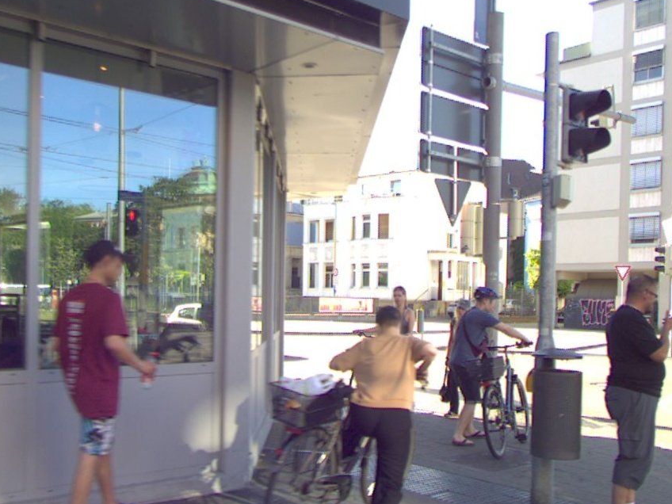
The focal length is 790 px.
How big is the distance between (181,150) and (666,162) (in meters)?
46.0

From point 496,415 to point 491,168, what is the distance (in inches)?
235

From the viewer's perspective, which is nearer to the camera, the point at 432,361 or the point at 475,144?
the point at 432,361

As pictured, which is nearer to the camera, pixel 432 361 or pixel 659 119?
pixel 432 361

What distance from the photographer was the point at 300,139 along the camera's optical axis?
353 inches

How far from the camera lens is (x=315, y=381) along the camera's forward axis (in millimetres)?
4523

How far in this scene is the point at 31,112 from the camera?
4822 millimetres

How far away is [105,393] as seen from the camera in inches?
169

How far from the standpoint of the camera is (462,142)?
13.2 metres

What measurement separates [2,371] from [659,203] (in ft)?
156

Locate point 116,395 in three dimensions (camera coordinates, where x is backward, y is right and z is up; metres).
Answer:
(-4.38, -1.26, -0.79)

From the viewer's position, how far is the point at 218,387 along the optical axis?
19.2 feet

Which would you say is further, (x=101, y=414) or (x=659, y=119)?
(x=659, y=119)

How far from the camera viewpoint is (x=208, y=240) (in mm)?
6043

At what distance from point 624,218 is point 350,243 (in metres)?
22.1

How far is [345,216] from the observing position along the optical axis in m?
64.9

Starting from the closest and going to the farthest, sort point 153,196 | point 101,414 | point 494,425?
point 101,414
point 494,425
point 153,196

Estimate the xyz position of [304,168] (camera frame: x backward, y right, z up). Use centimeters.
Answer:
(-1092, -46, 110)

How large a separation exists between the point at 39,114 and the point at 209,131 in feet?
4.91

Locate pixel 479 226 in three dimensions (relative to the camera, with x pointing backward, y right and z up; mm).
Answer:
(-13654, 2362, 405)

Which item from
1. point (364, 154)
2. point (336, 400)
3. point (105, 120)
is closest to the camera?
point (336, 400)

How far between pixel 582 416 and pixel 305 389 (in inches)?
86.1

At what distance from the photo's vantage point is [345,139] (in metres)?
8.96
